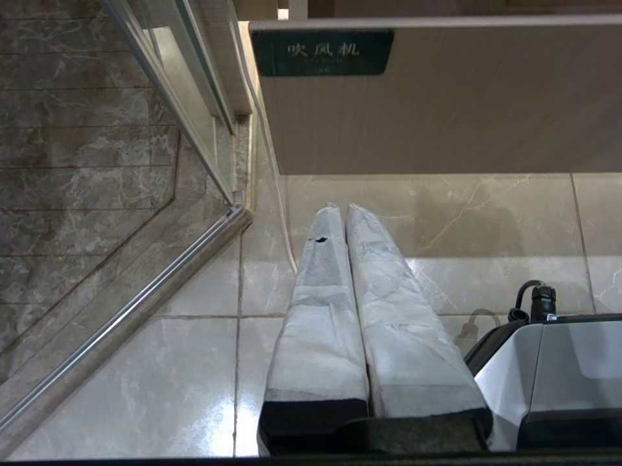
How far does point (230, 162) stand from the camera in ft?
2.366

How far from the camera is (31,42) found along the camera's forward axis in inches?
31.99

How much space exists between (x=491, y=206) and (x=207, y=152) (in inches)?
19.59

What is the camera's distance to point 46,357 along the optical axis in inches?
25.53

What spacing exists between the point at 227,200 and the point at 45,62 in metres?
0.481

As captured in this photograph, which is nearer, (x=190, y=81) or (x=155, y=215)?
(x=190, y=81)

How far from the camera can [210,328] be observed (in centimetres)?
68.4

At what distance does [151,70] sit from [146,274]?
423 mm

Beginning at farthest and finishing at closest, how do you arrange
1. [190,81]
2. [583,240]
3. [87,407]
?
[583,240], [87,407], [190,81]

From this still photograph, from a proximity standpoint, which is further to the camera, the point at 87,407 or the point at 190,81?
the point at 87,407

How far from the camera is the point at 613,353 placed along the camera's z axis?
1.457 ft

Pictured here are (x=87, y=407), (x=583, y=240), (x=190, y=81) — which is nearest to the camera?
(x=190, y=81)

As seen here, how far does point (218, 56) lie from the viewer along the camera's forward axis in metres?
0.583

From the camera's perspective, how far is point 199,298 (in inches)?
27.46

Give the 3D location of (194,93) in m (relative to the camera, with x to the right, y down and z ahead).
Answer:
(-0.143, -0.169, 0.512)

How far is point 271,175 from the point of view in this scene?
2.510 feet

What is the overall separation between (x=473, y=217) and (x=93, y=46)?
2.547 ft

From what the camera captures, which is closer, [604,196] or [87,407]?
[87,407]

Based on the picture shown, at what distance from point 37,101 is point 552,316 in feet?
2.955

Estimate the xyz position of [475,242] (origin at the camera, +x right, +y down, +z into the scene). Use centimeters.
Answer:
(28.0, 1.7, 72.6)

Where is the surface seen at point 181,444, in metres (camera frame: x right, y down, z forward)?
(-0.200, 0.327, 0.638)

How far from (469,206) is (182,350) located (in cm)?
54.4

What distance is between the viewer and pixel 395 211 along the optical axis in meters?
0.740
